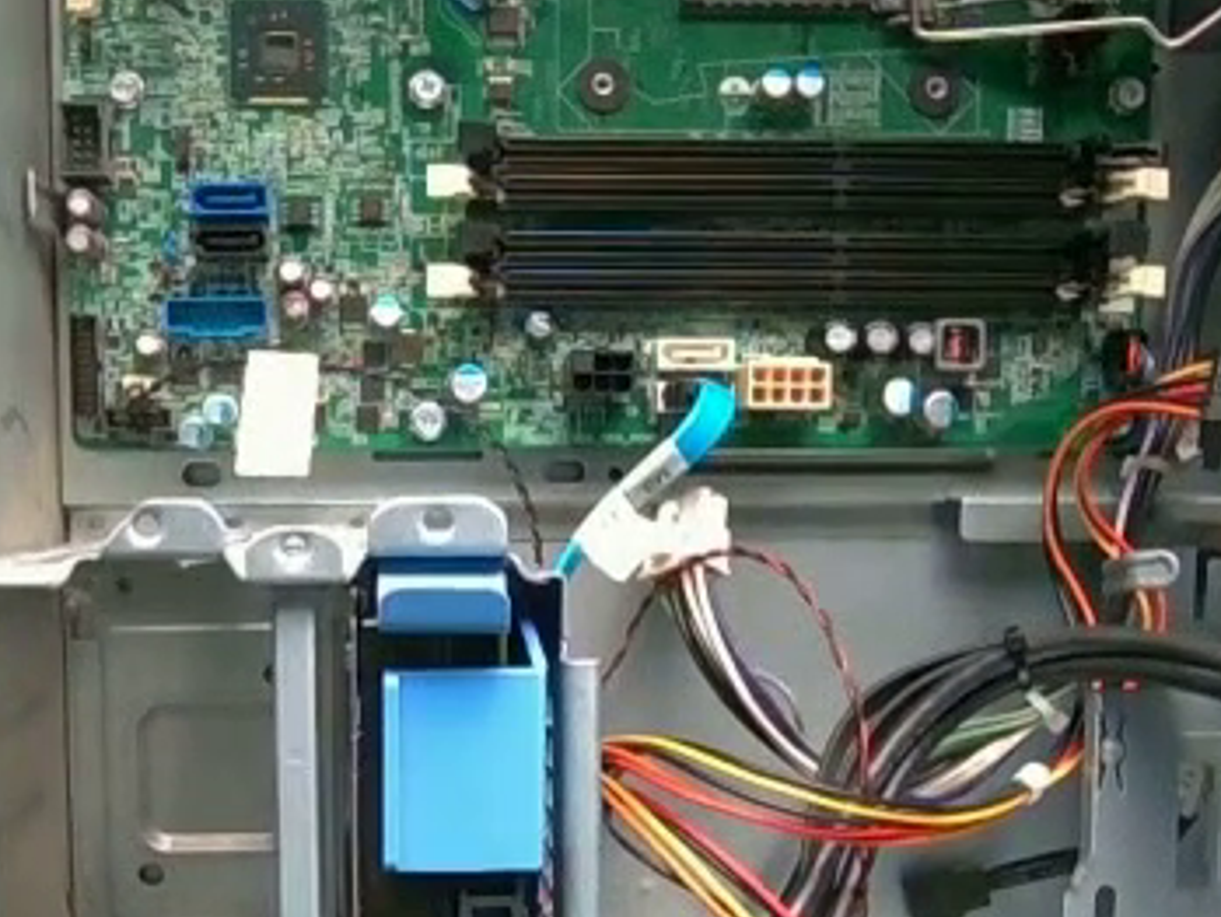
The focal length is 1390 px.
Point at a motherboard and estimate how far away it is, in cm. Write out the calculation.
Position in the image: (540, 99)
Edge pixels: (61, 112), (1152, 112)
Apparent size = 1152 - 61 = 1091 px
Actual size ≈ 24.1 cm
Distance from the camera = focal length * actual size / apparent size = 1390 * 24.1 / 1091 = 30.7 cm
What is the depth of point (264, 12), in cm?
29.9
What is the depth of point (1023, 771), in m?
0.279
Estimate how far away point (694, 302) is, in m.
0.305
